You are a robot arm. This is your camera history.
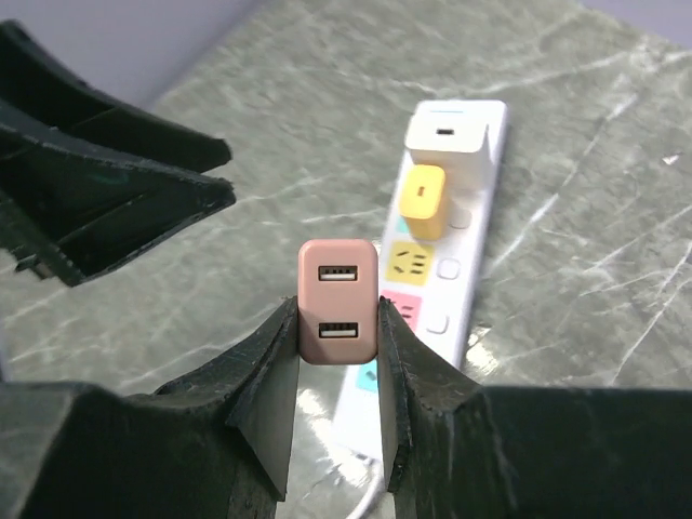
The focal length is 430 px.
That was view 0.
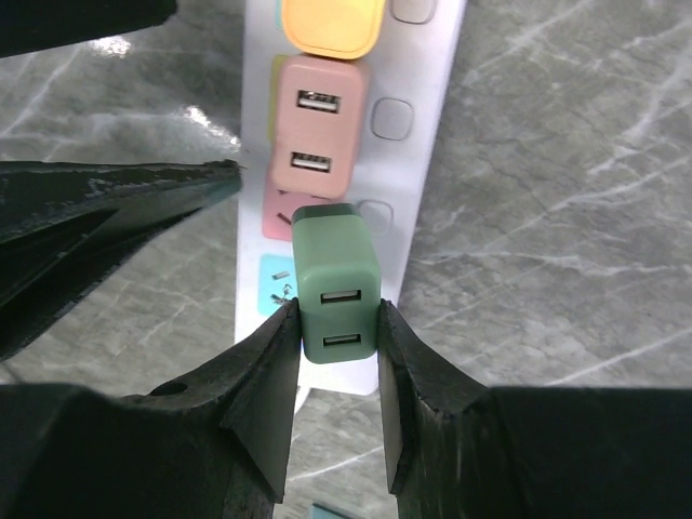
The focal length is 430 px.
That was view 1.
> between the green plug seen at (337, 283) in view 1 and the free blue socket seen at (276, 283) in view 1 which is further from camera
the free blue socket
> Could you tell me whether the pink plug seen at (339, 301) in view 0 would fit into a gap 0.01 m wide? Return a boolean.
false
